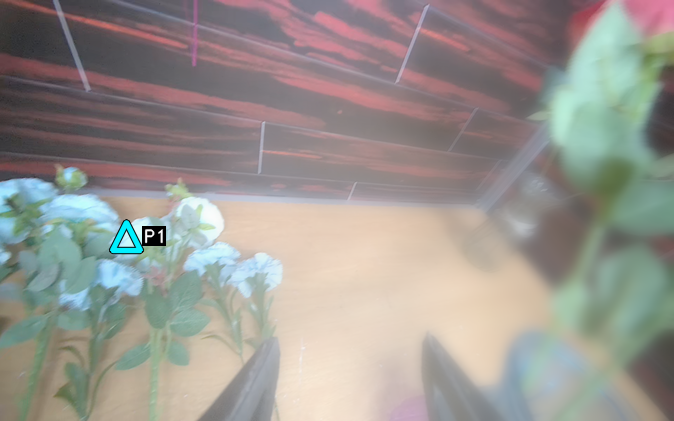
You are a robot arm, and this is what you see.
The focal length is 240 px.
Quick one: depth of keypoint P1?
11.5 in.
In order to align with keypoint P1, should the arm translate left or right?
Left.
